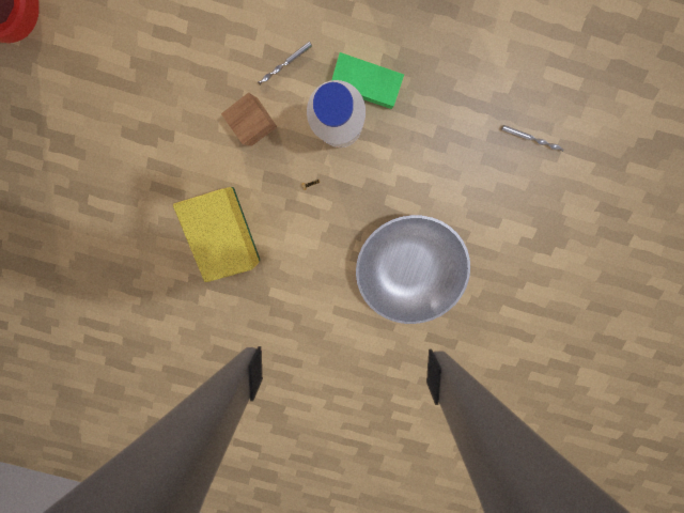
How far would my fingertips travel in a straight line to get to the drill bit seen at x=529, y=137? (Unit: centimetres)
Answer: About 38 cm.
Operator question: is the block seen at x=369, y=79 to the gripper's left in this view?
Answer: no
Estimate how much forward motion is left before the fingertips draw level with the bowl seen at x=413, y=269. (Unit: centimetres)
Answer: About 30 cm, forward only.
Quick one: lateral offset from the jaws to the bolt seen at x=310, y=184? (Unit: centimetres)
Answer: About 4 cm left, I think.
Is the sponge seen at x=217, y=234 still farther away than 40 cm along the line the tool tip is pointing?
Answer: no
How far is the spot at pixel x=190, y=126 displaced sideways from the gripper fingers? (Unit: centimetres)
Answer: It comes to 18 cm left.
